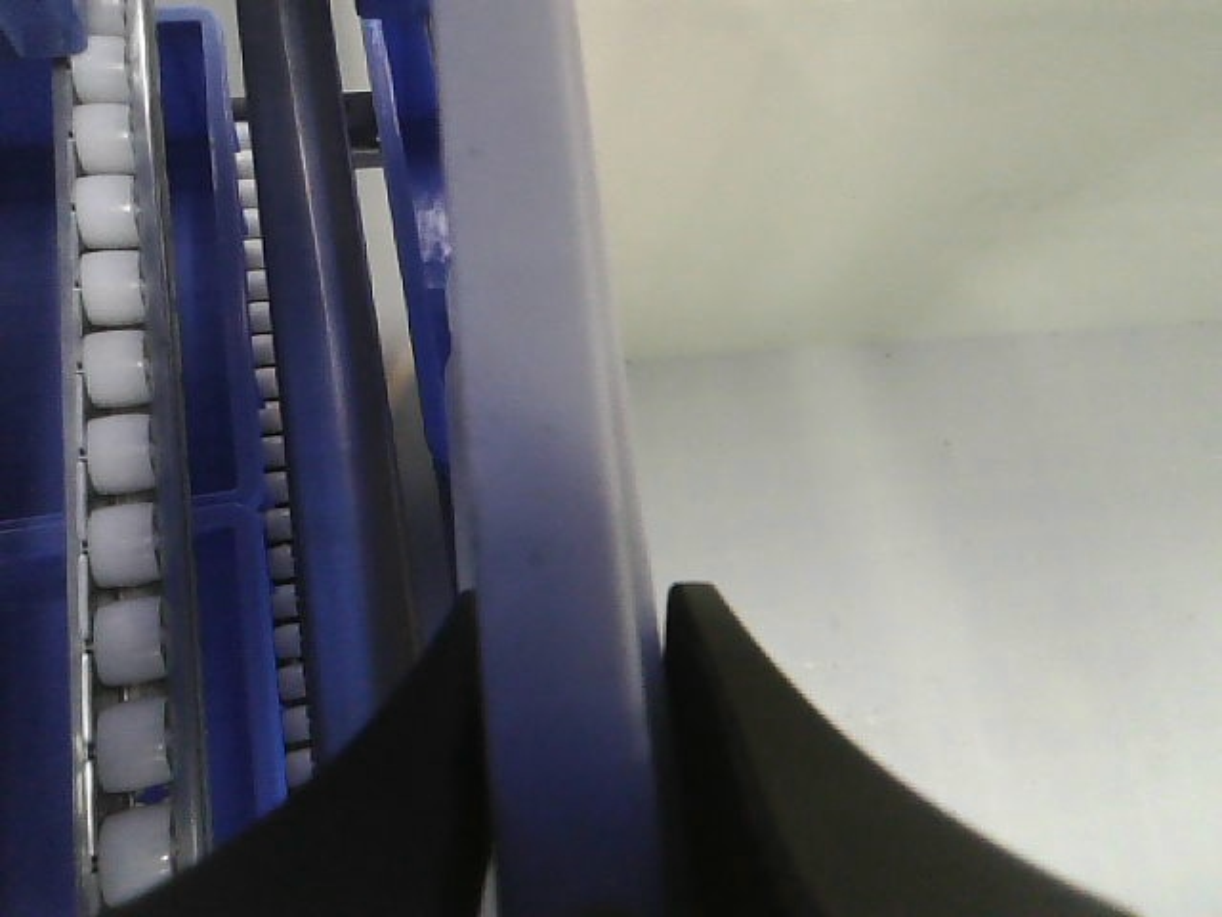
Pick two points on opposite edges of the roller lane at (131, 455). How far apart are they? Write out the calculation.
Physical size: about 4.2 cm
Edges: (71, 457), (182, 454)
Size in the image = sqrt((182 - 71)^2 + (457 - 454)^2) = 111 px
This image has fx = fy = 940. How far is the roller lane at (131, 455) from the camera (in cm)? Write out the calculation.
Depth = focal length * physical size / size in the image = 940 * 4.2 / 111 = 35.6 cm
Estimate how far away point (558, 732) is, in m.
0.085
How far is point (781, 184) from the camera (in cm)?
25.5
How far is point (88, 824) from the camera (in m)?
0.325
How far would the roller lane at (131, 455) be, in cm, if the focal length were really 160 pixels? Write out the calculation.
Depth = focal length * physical size / size in the image = 160 * 4.2 / 111 = 6.1 cm
